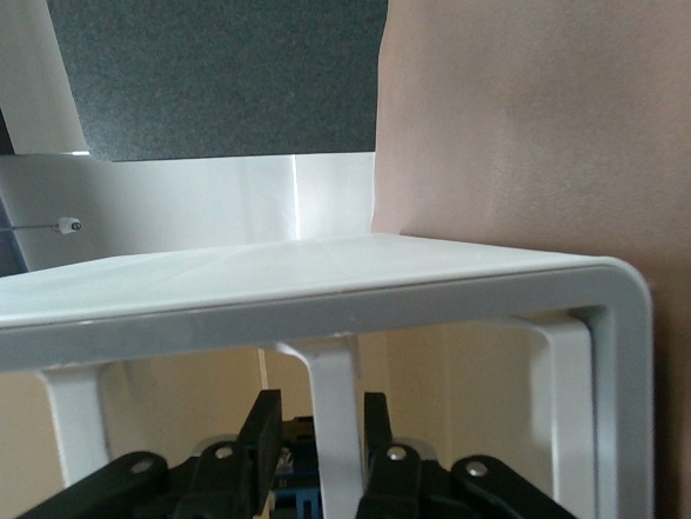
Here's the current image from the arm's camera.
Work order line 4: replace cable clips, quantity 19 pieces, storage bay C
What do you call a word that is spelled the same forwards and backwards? A palindrome
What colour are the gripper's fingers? The gripper's fingers are black.
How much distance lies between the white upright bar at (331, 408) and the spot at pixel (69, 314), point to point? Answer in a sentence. The white upright bar at (331, 408) and the spot at pixel (69, 314) sit about 2.7 inches from each other.
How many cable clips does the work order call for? The work order calls for 19 pieces.
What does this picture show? A close view of a white frame with a rounded corner and upright bars, with black gripper fingers at the bottom edge and a dark textured panel above.
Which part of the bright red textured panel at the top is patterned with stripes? None; the panel is plain dark grey.
